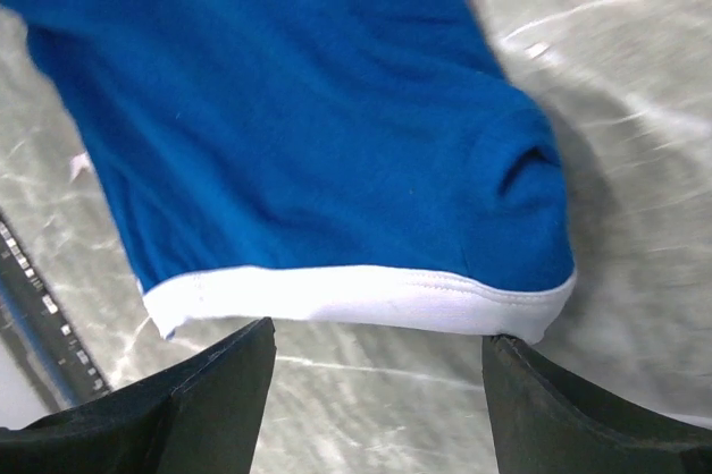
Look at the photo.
what sideways move puts the gripper in line with the blue fabric at pixel (x=312, y=133), in cm? Number only. Positive means right. -1.9
I need the approach-axis distance from the fingertips to the blue fabric at pixel (x=312, y=133). Report lengths in cm. Number only. 4.5
